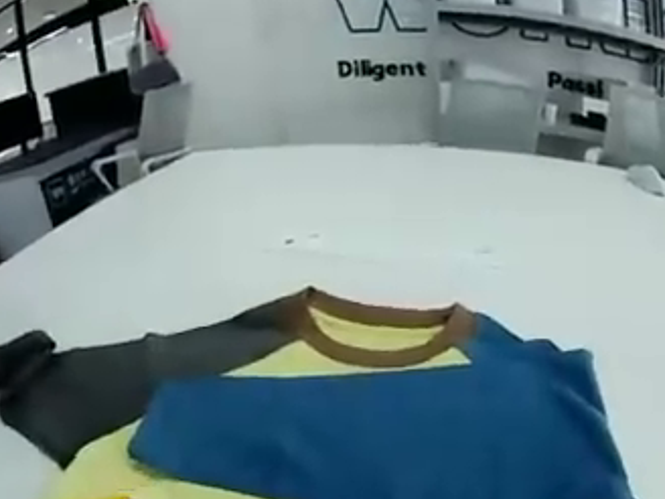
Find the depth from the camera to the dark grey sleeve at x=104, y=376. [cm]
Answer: It's roughly 29.0 cm from the lens.
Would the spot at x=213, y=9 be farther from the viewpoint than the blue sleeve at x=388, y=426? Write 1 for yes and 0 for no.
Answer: 1
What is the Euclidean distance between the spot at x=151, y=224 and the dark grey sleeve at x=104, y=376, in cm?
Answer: I'd say 36.7 cm.
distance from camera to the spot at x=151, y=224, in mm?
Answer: 615 mm.
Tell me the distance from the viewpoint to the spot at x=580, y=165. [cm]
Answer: Its depth is about 89.0 cm.
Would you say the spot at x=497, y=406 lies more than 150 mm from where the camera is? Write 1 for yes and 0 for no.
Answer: 1
